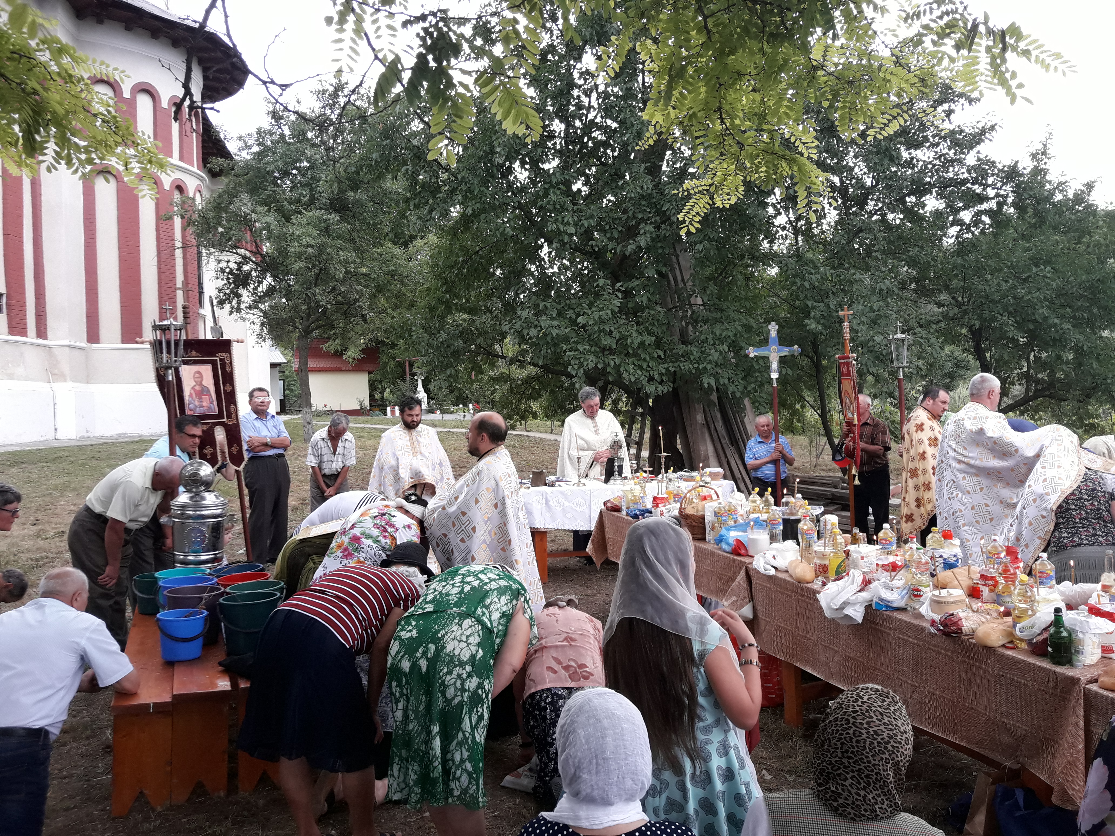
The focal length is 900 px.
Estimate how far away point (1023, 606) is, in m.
3.318
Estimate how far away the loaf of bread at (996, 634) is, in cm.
316.5
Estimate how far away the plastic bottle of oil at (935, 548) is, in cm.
410.0
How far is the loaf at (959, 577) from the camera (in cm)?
365.0
